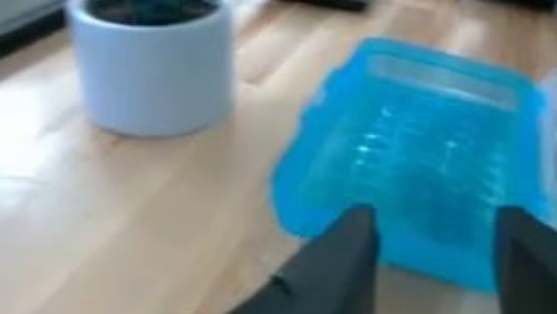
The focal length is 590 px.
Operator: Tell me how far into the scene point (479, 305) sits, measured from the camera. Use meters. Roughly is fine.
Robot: Looks like 0.28 m.
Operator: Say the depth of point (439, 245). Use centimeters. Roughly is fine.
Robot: Point (439, 245) sits about 28 cm away.
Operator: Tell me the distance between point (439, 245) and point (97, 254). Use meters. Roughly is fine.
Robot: Approximately 0.17 m.
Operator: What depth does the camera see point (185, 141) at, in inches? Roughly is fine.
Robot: 16 in.
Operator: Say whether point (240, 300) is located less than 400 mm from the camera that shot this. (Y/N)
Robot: Y.
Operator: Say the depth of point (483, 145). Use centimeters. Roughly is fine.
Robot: The depth is 40 cm.
